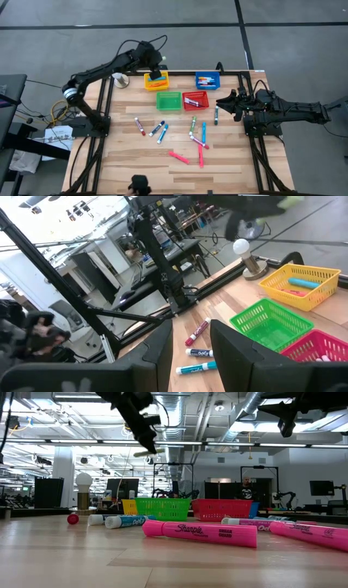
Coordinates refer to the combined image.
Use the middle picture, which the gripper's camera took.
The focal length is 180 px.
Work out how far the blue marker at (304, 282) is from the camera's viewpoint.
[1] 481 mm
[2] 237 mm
1
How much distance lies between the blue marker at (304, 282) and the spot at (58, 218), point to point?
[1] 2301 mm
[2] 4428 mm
2
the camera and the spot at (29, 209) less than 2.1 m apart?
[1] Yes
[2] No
2
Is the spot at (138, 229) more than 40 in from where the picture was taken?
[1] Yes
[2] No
2
